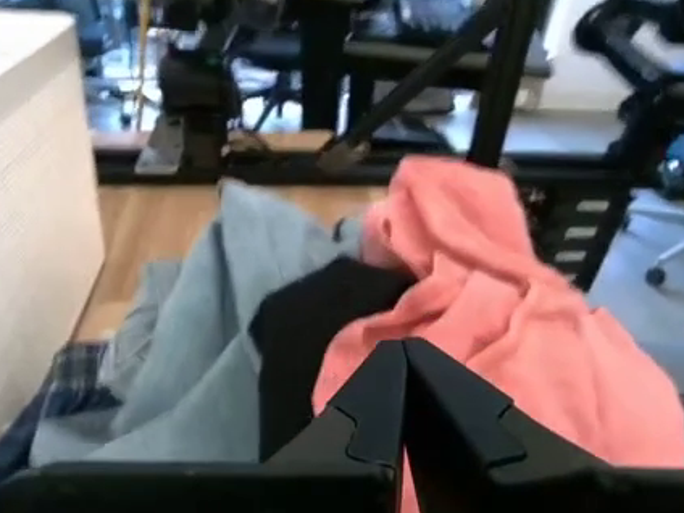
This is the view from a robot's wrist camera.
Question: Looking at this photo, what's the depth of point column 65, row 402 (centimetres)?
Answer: about 29.9cm

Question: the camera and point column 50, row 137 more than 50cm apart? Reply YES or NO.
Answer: NO

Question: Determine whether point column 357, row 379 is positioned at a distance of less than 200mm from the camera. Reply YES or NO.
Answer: YES

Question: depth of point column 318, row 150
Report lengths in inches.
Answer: about 28.2in

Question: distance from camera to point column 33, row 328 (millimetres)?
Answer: about 358mm

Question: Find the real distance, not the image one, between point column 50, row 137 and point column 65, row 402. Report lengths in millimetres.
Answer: about 193mm

